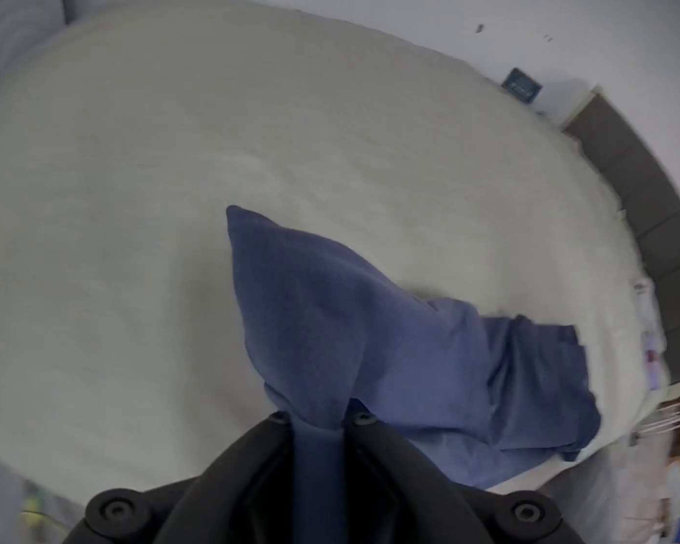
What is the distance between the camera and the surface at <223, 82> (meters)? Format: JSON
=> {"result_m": 0.302}
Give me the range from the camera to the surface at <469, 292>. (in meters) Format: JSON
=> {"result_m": 0.279}
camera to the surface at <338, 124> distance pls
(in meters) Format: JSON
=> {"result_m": 0.324}
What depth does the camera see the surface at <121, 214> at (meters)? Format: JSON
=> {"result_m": 0.192}
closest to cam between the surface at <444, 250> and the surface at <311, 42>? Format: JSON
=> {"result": "surface at <444, 250>"}
